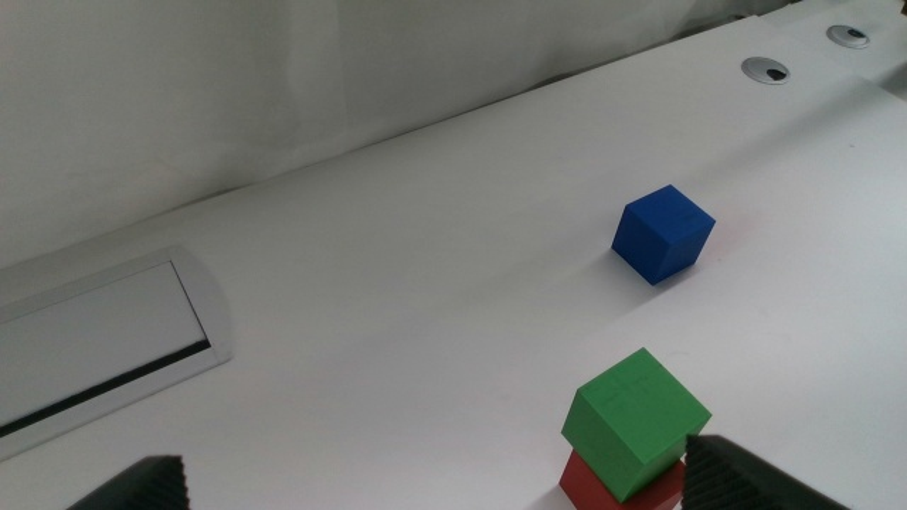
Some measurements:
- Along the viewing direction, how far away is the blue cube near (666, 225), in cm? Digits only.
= 45.1
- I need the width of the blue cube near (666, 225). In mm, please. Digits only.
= 66
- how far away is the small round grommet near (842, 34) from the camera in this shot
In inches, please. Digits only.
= 27.3
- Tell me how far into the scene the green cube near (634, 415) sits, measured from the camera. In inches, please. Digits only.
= 11.4
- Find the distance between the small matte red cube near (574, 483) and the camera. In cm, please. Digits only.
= 34.8
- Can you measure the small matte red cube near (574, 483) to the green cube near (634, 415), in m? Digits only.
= 0.079
